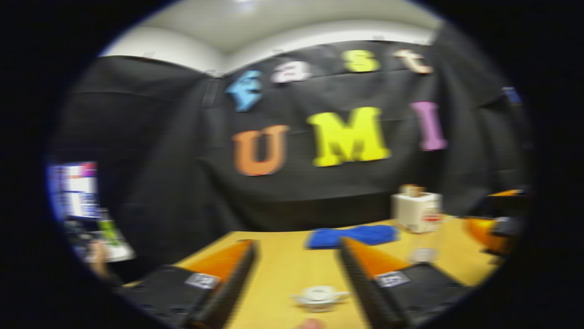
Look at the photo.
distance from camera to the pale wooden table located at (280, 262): 41.9 centimetres
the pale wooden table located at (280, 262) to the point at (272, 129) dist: 69.2 centimetres
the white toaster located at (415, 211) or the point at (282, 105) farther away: The point at (282, 105)
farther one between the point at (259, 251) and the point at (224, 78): The point at (224, 78)
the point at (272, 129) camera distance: 82.6 centimetres
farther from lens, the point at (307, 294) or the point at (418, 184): The point at (418, 184)
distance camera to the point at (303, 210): 70.1 centimetres
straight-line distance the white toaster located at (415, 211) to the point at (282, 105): 84.7 centimetres
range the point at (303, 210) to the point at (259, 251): 29.4 centimetres
